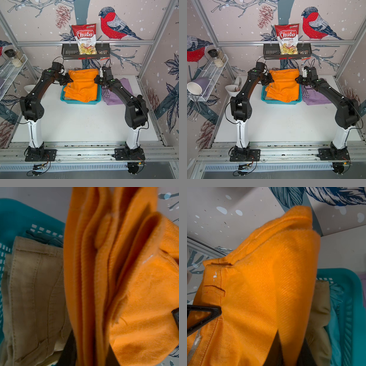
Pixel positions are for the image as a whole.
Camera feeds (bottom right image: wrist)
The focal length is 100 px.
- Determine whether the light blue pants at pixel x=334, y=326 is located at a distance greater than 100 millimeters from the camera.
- yep
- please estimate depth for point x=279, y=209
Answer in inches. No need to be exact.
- 13 inches
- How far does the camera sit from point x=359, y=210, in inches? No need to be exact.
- 10 inches
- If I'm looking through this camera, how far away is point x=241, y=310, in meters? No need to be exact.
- 0.16 meters
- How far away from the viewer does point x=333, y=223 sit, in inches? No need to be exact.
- 12 inches
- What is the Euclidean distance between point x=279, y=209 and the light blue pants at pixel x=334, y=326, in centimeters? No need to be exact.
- 35 centimeters
